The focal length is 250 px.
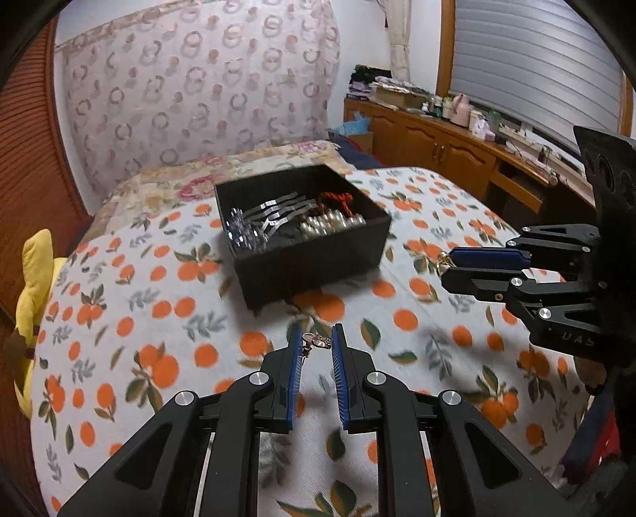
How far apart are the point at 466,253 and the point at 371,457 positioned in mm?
147

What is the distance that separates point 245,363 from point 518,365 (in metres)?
0.230

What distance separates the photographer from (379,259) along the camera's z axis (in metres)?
0.222

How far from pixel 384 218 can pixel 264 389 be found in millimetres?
159

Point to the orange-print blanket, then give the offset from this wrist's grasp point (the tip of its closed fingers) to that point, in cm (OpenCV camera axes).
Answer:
[159, 318], offset (-13.7, 0.7, 4.7)

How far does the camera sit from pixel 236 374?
15.2 centimetres

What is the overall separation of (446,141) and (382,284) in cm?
146.5

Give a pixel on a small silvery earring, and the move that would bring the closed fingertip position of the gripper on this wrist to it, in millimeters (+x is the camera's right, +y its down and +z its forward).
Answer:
(314, 343), offset (-1, 5, -1)

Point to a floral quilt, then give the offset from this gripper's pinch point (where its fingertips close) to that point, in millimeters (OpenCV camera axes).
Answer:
(223,171), offset (-467, -523, 945)

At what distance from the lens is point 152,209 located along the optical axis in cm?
82.4

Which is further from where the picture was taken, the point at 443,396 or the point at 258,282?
the point at 258,282

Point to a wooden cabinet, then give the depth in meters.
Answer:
[445, 147], 1.221 meters

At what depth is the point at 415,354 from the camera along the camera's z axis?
16.7cm

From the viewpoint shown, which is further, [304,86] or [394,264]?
[304,86]

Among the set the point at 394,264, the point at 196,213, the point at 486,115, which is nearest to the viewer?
the point at 394,264

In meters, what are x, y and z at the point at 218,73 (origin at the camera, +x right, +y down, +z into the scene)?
(-0.765, -1.516, 1.309)

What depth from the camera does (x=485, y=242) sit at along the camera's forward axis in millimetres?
272

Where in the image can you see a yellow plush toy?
(34, 278)

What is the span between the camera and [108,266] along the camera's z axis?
0.218m

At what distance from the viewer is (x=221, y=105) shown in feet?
4.958

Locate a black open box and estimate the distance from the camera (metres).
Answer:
[310, 255], 0.178 metres

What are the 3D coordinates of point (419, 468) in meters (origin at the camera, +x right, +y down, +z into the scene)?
(0.025, 0.048, 0.041)

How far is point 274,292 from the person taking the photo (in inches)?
7.39
